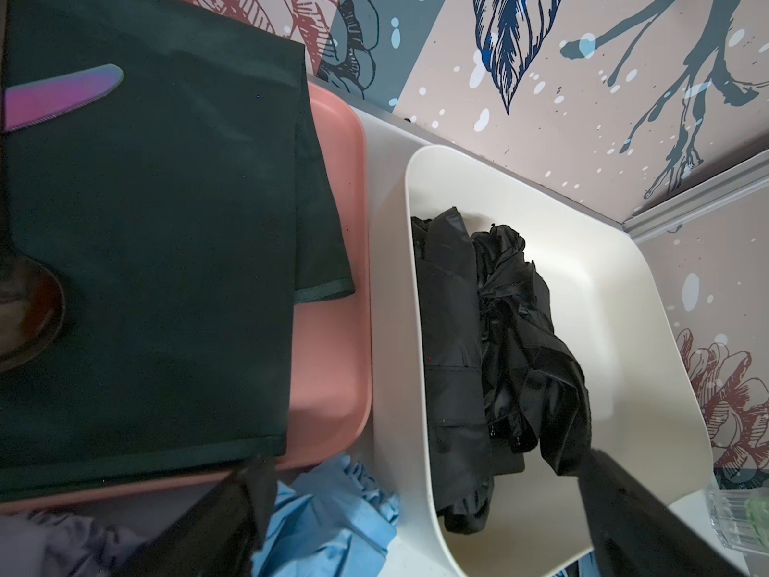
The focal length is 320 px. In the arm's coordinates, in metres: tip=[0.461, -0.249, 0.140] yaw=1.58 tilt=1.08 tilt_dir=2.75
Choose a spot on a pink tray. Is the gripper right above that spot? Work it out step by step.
Pink tray: at (330, 371)
Spot straight below the gripper: (315, 464)
Offset right in the picture ≈ 0.009 m
Offset up in the picture ≈ 0.050 m
Picture right, in the arm's axes = (cos(yaw), sin(yaw)) = (cos(1.58), sin(1.58)) = (-0.009, 1.000)
Picture up, in the arm's axes = (-sin(yaw), cos(yaw)) = (-1.000, -0.009)
Move = offset right × picture right + offset up × picture up = 0.009 × (-0.009, 1.000) + 0.050 × (-1.000, -0.009) = (-0.050, 0.009) m
New position = tip + move = (0.461, -0.249) + (-0.050, 0.009) = (0.411, -0.240) m
Distance to move = √((-0.050)² + 0.009²) = 0.051 m
Lined up (within 0.02 m)? 0.051 ≥ 0.02, so no
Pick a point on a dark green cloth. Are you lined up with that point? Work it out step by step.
Dark green cloth: at (173, 209)
Spot straight below the gripper: (315, 464)
Offset right in the picture ≈ -0.095 m
Offset up in the picture ≈ 0.119 m
Picture right, in the arm's axes = (cos(yaw), sin(yaw)) = (cos(1.58), sin(1.58)) = (-0.009, 1.000)
Picture up, in the arm's axes = (-sin(yaw), cos(yaw)) = (-1.000, -0.009)
Move = offset right × picture right + offset up × picture up = -0.095 × (-0.009, 1.000) + 0.119 × (-1.000, -0.009) = (-0.118, -0.096) m
New position = tip + move = (0.461, -0.249) + (-0.118, -0.096) = (0.343, -0.345) m
Distance to move = √((-0.118)² + (-0.096)²) = 0.152 m
Lined up (within 0.02 m)? 0.152 ≥ 0.02, so no
